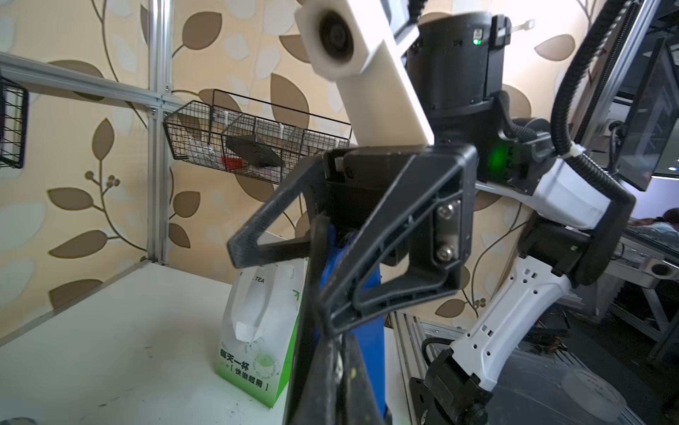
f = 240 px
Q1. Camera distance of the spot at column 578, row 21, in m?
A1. 0.512 metres or so.

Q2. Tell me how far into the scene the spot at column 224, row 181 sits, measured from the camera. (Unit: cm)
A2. I'd estimate 66.9 centimetres.

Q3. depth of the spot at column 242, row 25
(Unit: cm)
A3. Looks like 56.7 centimetres.

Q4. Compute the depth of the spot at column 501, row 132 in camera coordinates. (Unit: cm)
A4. The depth is 20.7 centimetres.

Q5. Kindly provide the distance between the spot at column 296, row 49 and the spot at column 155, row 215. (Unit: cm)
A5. Around 56.8 centimetres, point to point.

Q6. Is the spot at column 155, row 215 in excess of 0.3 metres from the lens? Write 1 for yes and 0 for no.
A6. 1

